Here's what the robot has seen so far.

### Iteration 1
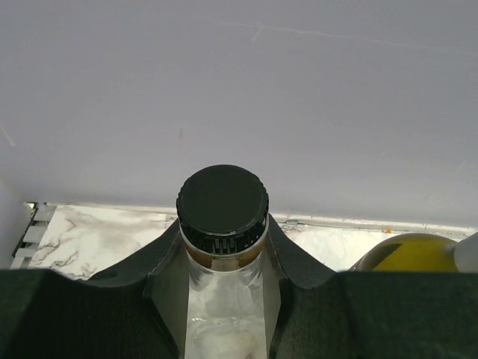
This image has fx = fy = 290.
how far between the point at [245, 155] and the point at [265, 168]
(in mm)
~31 millimetres

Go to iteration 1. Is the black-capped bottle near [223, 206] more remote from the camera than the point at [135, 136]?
no


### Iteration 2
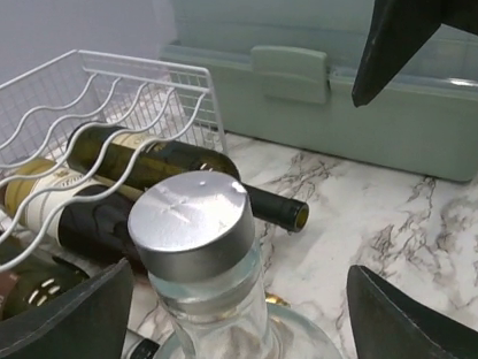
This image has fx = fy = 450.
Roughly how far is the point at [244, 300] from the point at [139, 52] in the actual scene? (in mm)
~742 millimetres

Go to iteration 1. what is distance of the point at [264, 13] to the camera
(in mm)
~199 millimetres


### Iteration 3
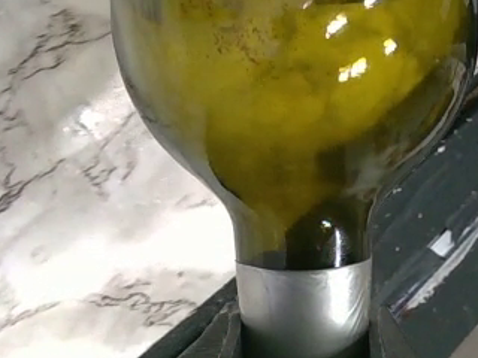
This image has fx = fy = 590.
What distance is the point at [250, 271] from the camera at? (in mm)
~117 millimetres

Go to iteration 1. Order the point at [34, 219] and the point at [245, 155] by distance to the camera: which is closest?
the point at [245, 155]

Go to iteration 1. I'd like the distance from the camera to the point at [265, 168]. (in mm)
~329 millimetres

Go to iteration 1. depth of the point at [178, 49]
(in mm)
~220 millimetres

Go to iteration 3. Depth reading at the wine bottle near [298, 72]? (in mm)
~97 millimetres

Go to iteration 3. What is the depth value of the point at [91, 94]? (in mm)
~210 millimetres

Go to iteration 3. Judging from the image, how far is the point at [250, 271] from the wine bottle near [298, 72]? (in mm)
~42 millimetres

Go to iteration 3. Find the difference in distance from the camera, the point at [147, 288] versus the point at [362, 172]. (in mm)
~125 millimetres

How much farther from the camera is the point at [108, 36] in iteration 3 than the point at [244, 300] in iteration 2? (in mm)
80 millimetres

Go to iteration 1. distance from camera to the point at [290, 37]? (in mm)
~212 millimetres

